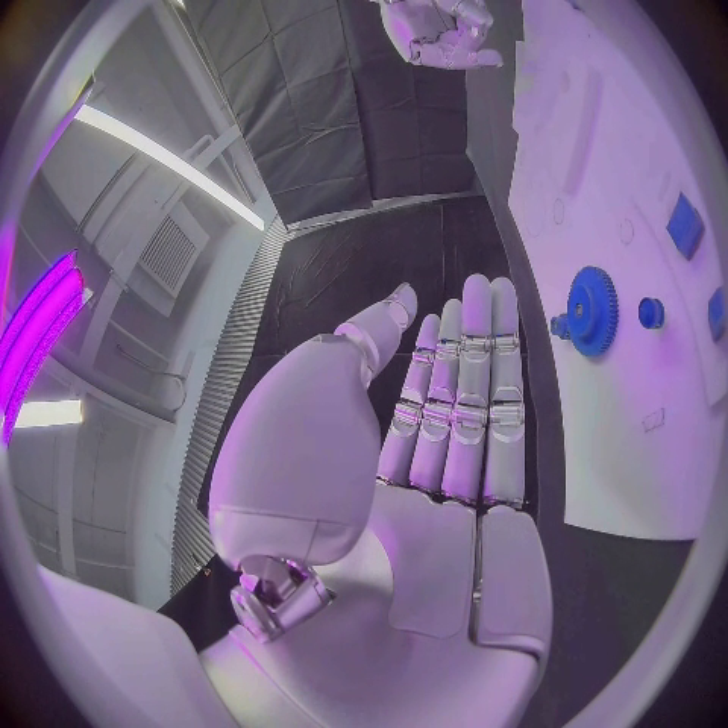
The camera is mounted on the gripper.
Compute the depth of the spot at pixel (x=287, y=310) in camera coordinates. Reply in plain English.

The spot at pixel (x=287, y=310) sits about 41.9 in away.

What's the z-distance of the spot at pixel (x=410, y=156) from the camera? Reply in plain English.

It's roughly 34.7 in from the lens.

Distance from camera: which is greater, the spot at pixel (x=486, y=229) or the spot at pixel (x=196, y=319)? Reply in plain English.

The spot at pixel (x=196, y=319) sits farther back.

What's the camera depth reading for the spot at pixel (x=272, y=319)? Reply in plain English.

Depth: 42.8 in.

how far away is the spot at pixel (x=513, y=179) from the spot at pixel (x=486, y=229)
Reply in plain English.

Looks like 27.4 in.

Where along the depth axis is the spot at pixel (x=513, y=179), counting from the camera? Reply in plain English.

It's about 8.7 in away.

From the camera's point of view, is the spot at pixel (x=404, y=173) more than 82 in away? (Y/N)

N.

